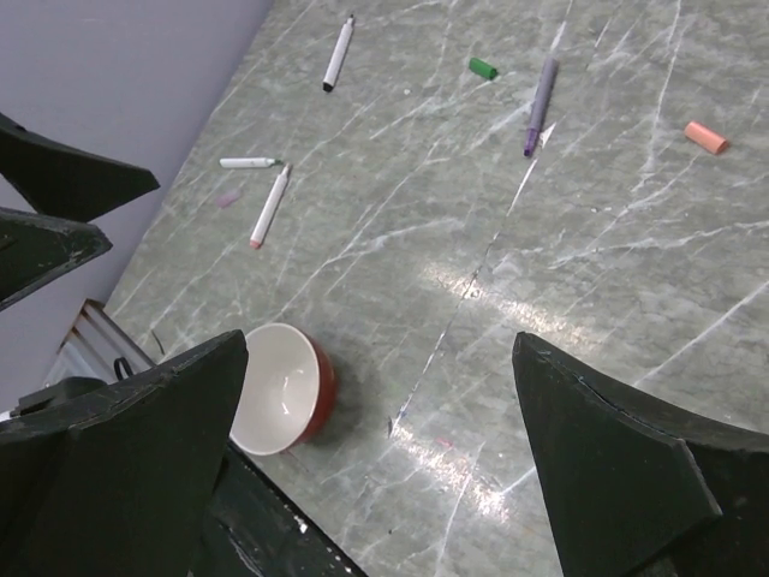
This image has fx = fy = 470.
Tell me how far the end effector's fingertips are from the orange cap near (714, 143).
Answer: About 347 mm from the orange cap near (714, 143).
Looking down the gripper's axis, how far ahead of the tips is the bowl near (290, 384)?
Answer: The bowl: 144 mm.
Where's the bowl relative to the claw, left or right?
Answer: Left, judging by the image.
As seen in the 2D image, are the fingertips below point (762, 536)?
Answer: No.
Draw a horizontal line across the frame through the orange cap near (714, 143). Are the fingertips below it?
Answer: Yes.
